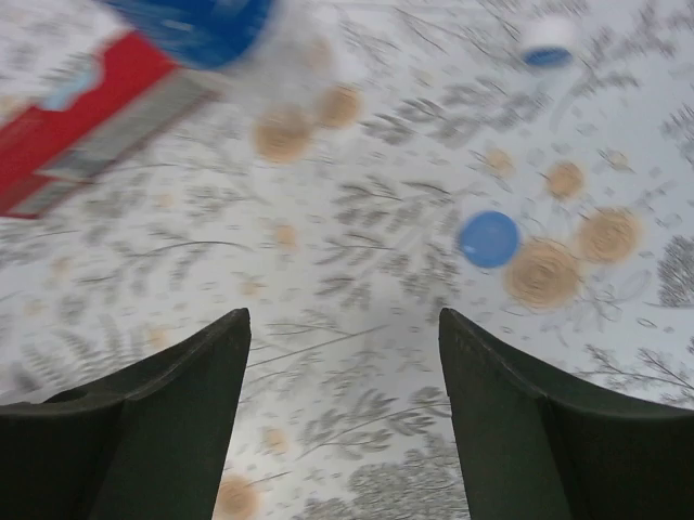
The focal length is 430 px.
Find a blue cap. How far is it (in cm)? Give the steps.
Location: (490, 237)
Endpoints: (468, 260), (510, 219)
Size in pixels = √((510 − 468)² + (260 − 219)²) = 59 px
Actual size ≈ 3.3 cm
Depth = focal length × actual size / size in pixels = 430 × 3.3 / 59 = 24.1 cm
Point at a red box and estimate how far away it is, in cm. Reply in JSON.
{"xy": [124, 91], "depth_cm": 25.1}
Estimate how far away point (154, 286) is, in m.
0.30
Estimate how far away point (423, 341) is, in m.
0.25
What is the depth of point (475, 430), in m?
0.11
